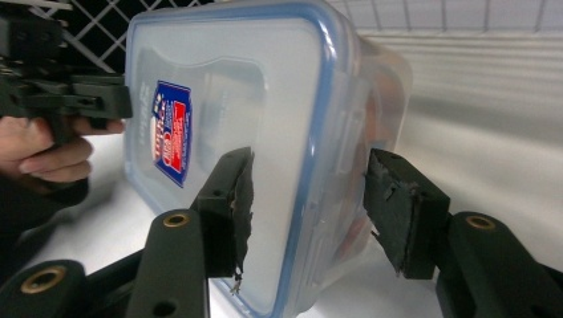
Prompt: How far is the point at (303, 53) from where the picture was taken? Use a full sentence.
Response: The point at (303, 53) has a depth from the camera of 8.2 cm.

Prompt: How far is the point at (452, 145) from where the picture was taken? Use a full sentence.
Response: The point at (452, 145) has a depth from the camera of 16.1 cm.

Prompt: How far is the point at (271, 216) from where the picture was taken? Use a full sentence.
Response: The point at (271, 216) has a depth from the camera of 9.4 cm.

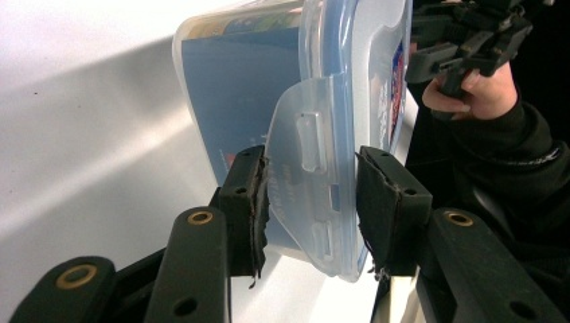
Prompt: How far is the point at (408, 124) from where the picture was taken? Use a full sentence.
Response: The point at (408, 124) has a depth from the camera of 41.0 cm.

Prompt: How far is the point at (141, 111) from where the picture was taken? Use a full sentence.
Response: The point at (141, 111) has a depth from the camera of 15.0 cm.

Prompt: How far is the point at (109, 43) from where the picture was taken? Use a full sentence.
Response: The point at (109, 43) has a depth from the camera of 15.1 cm.

